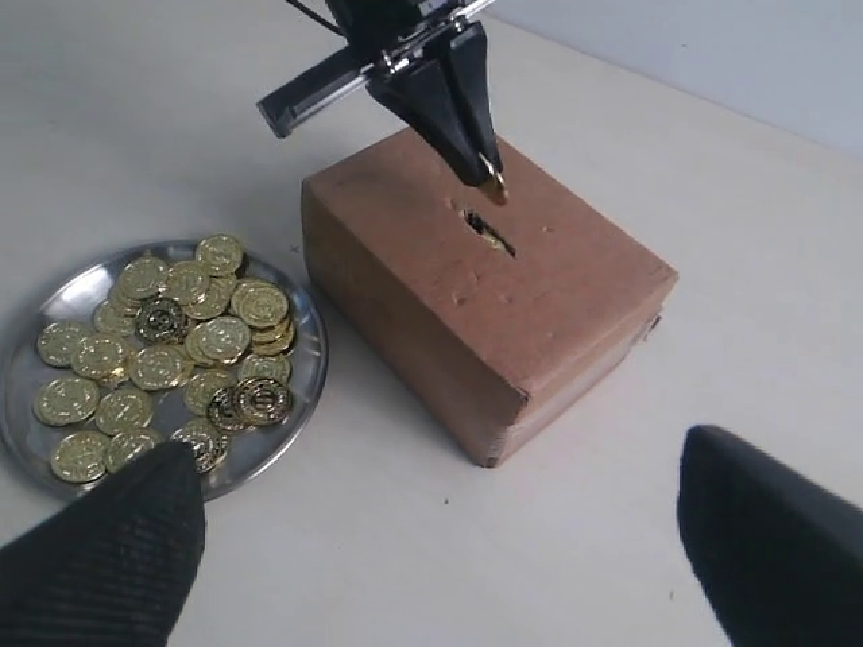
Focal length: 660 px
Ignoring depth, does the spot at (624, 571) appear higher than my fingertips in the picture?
No.
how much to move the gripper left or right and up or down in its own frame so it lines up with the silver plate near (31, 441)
The gripper should go 0.238 m to the left and 0.149 m down.
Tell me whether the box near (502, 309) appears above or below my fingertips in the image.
In the image, the box near (502, 309) is above the fingertips.
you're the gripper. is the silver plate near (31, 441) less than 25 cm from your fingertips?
No
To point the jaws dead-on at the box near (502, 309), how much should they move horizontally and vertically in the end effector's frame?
Aligning the claw with the box near (502, 309) in gripper coordinates takes 0.041 m to the right and 0.060 m down.
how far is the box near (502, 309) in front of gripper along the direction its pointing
0.237 m.
